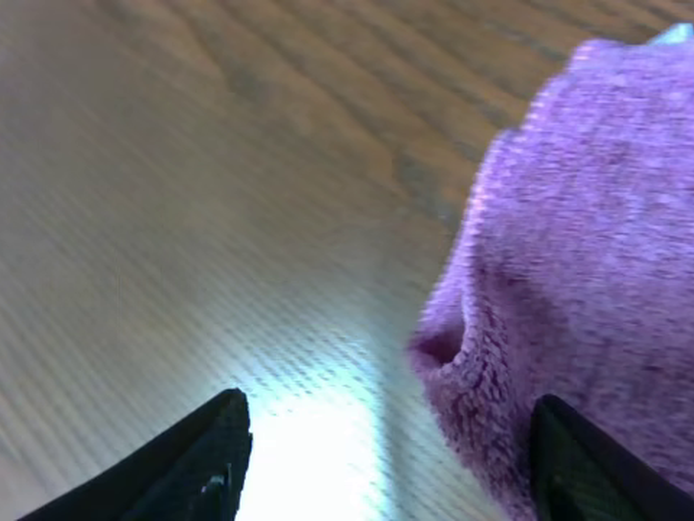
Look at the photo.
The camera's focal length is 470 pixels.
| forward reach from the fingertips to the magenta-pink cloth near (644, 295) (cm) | 1.6 |
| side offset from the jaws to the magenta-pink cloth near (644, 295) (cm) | 5.5 to the right |
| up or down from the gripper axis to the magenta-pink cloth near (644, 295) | up |
